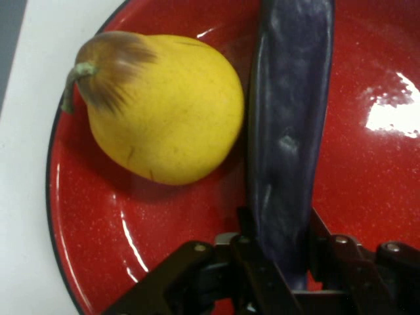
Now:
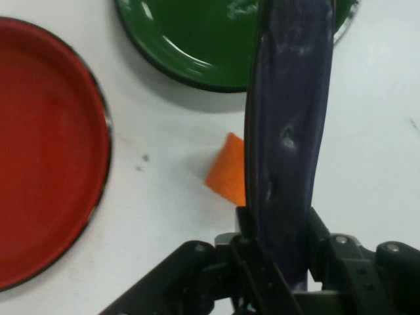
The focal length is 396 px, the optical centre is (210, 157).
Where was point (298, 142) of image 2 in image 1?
moved
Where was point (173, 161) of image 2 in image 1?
out of view
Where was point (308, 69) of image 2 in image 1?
moved
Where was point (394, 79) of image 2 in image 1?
out of view
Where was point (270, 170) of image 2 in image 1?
moved
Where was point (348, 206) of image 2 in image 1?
out of view
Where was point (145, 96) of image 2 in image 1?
out of view
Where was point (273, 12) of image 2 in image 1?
moved
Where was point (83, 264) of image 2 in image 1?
out of view
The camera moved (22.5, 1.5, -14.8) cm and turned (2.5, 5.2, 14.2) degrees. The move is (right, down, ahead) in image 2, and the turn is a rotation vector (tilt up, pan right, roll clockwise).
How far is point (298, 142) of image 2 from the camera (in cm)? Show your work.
Same point in image 1: it moved, so can't triangulate
Estimated depth ≈ 15.9 cm
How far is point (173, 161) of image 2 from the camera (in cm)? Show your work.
Same point in image 1: out of view, so can't triangulate
Estimated depth ≈ 35.9 cm
